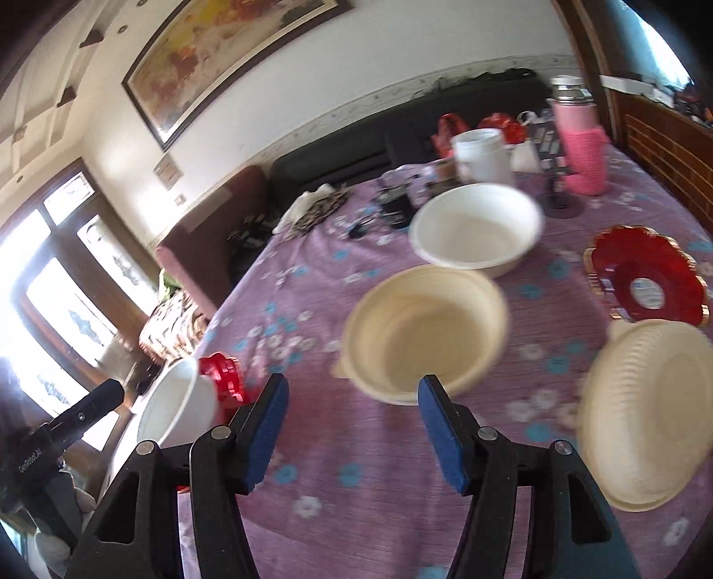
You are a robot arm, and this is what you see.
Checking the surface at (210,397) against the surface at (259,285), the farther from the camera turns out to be the surface at (259,285).
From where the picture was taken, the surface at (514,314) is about 9.4 inches away.
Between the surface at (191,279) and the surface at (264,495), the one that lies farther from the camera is the surface at (191,279).
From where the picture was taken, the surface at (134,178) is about 77.3 inches away.
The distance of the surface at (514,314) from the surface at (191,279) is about 57.3 inches.
